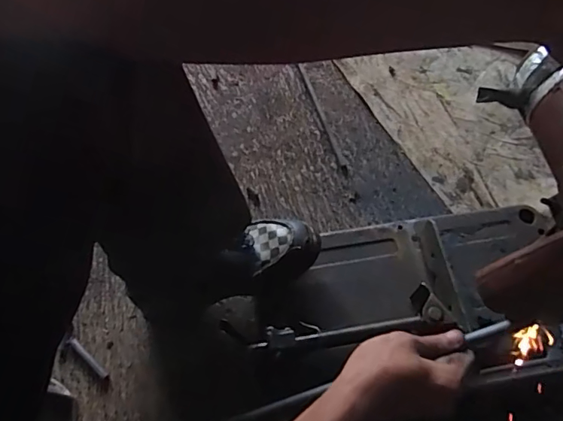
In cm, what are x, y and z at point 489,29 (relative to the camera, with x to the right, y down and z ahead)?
(12.6, -10.9, 28.9)

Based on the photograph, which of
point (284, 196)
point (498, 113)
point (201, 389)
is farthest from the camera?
point (498, 113)

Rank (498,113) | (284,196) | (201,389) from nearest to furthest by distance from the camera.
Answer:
(201,389) → (284,196) → (498,113)

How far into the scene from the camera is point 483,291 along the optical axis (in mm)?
311

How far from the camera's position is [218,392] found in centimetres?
65.5

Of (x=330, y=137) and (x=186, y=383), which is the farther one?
(x=330, y=137)

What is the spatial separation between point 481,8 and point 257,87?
0.689m

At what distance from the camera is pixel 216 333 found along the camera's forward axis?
0.692 metres

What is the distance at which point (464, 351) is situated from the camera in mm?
408

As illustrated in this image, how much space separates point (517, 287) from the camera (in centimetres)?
29.6

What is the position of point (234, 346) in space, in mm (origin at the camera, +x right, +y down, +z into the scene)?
(-67, 193, 679)

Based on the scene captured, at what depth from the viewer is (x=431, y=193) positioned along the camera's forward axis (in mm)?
839

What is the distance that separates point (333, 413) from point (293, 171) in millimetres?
540

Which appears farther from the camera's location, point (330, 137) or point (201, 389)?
point (330, 137)

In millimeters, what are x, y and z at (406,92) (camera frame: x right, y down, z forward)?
(245, -233, 941)

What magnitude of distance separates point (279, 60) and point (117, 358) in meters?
0.543

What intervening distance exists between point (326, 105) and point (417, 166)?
0.688ft

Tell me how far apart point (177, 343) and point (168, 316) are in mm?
40

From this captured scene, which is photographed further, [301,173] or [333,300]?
[301,173]

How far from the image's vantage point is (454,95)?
0.937m

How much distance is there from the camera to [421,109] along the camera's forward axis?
3.015ft

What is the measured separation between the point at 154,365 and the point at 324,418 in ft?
1.299

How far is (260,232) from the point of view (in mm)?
657
